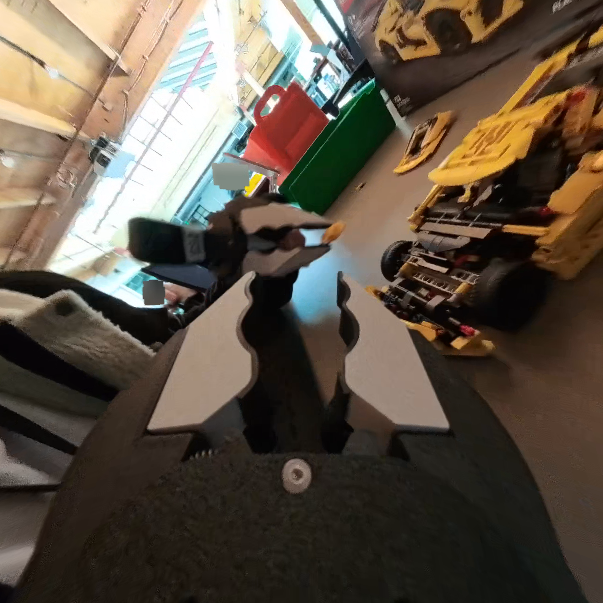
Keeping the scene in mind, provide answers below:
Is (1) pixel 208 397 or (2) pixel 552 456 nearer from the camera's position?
(1) pixel 208 397

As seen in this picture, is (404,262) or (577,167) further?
(404,262)

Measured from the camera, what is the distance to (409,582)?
1.48 inches

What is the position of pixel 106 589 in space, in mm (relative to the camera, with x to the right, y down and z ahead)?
(-29, 42, 37)

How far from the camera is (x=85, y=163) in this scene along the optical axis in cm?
419.2

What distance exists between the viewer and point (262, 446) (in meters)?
0.257

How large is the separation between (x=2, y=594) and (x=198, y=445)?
0.219 meters

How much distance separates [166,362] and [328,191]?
0.595 meters

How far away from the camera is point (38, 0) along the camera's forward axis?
257.2cm

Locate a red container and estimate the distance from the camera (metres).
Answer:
(287, 130), 1.054 metres

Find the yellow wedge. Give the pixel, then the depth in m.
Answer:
[333,230], 0.191 m

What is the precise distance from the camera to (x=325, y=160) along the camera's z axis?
1.842 ft

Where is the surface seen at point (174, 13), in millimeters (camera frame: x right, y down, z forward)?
(-1897, -4308, 3787)

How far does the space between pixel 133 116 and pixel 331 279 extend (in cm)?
561.1

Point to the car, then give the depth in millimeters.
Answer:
(496, 235), 162 millimeters

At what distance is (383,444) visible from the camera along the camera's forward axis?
0.215 feet

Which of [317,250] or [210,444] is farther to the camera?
[317,250]

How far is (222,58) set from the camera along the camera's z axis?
4913 mm

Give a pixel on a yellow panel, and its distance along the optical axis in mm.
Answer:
[424,143], 384 mm

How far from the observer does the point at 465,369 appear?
0.170 meters

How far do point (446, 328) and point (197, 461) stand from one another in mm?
168

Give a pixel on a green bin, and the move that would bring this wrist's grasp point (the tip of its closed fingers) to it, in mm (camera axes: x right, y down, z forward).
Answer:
(336, 153), offset (78, -314, 410)
